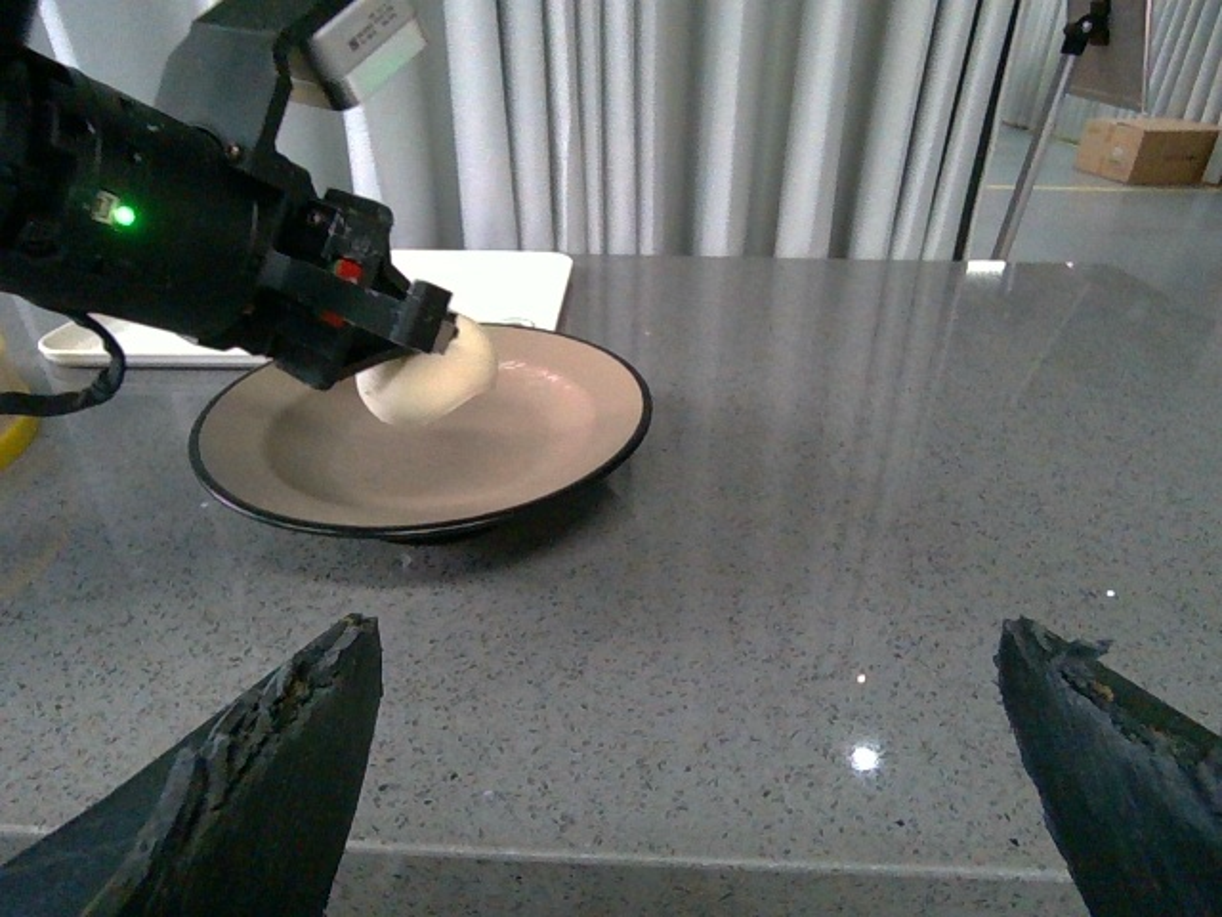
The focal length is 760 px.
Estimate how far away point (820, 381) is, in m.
0.525
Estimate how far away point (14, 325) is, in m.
0.610
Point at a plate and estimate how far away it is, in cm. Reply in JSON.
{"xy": [291, 453], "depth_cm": 37.1}
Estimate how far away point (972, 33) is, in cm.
68.4
